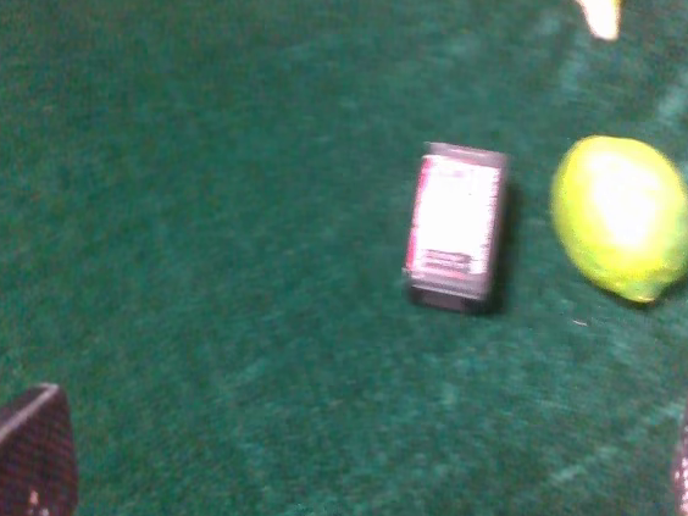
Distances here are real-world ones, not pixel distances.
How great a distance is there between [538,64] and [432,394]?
20.6 cm

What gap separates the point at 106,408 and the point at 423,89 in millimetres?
248

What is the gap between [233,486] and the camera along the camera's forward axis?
0.37m

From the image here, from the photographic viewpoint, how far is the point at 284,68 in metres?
0.43

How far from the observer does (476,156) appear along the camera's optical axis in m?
0.38

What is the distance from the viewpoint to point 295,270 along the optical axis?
40.2 centimetres

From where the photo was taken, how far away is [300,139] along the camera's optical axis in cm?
42.2

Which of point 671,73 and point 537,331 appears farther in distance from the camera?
point 671,73

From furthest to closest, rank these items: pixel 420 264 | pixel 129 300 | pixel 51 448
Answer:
pixel 129 300 → pixel 420 264 → pixel 51 448

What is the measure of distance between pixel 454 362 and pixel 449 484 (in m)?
0.06

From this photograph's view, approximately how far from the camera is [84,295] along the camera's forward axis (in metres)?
0.39

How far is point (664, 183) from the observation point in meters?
0.36

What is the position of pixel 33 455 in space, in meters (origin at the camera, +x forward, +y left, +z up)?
(0.109, 0.045, -0.029)

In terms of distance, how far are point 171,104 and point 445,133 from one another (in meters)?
0.16

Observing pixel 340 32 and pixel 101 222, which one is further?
pixel 340 32

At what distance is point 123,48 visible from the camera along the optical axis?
43.1 cm

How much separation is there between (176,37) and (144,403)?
21.0 centimetres

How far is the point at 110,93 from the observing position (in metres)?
0.42

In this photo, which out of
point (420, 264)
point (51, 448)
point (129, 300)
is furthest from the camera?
point (129, 300)

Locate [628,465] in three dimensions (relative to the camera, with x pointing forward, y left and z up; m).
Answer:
(0.382, -0.146, -0.106)

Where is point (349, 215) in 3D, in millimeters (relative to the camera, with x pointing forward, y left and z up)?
(411, -3, 24)

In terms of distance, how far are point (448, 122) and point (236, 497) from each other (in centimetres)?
23.5

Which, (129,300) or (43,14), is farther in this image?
(43,14)
